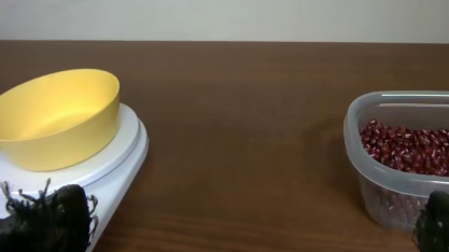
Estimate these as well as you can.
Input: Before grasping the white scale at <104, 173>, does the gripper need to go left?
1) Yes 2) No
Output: 1) Yes
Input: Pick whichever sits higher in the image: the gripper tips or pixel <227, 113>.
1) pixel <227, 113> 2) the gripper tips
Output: 1) pixel <227, 113>
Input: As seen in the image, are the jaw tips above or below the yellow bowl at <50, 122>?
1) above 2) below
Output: 2) below
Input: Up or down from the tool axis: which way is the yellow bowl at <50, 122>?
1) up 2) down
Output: 2) down
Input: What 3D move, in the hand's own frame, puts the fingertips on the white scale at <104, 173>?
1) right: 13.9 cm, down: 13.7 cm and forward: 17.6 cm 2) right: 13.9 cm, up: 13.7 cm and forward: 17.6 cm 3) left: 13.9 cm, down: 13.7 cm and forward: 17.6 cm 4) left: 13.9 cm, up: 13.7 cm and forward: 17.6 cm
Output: 3) left: 13.9 cm, down: 13.7 cm and forward: 17.6 cm
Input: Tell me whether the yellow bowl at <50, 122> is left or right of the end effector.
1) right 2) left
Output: 2) left
